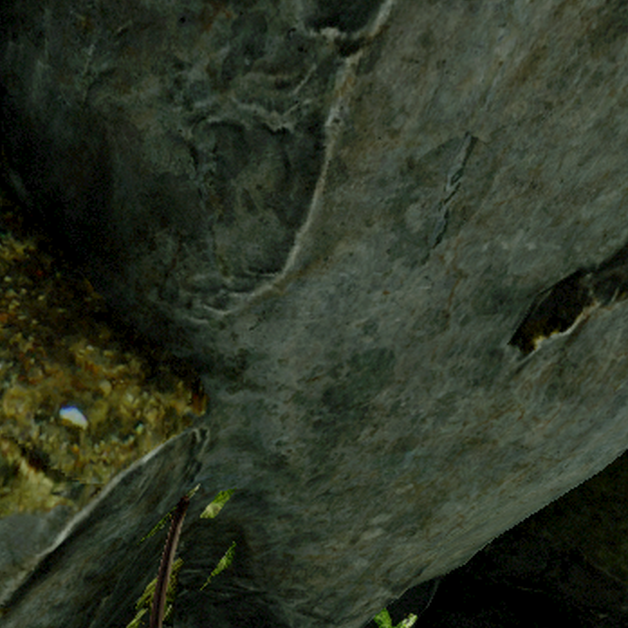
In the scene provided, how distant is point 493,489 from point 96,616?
154 cm

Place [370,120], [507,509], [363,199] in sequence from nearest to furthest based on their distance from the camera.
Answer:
1. [370,120]
2. [363,199]
3. [507,509]

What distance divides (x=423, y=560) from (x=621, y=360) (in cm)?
118

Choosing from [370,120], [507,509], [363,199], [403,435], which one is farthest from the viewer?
[507,509]

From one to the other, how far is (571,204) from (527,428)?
3.04ft

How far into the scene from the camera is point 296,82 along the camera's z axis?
1.11 meters

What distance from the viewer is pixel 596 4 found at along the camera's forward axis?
117 centimetres

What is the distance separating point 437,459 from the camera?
7.01ft

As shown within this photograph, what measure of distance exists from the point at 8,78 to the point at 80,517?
42.6 inches

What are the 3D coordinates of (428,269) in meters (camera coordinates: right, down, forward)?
(0.28, -0.12, 1.51)

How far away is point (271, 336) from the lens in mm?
1416

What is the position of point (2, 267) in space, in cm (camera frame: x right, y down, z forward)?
(-77, -11, 133)

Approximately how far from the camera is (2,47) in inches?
51.6

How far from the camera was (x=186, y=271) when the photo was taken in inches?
54.1

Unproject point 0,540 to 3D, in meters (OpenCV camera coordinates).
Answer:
(-0.64, 0.46, 1.14)

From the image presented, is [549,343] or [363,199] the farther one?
[549,343]

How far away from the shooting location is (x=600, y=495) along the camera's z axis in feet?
14.0

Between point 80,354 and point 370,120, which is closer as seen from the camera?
point 370,120

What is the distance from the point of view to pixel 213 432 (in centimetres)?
152

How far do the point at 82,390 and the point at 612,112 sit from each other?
1.40 metres

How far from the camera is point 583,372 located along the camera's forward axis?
2169 mm

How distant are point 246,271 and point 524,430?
54.0 inches
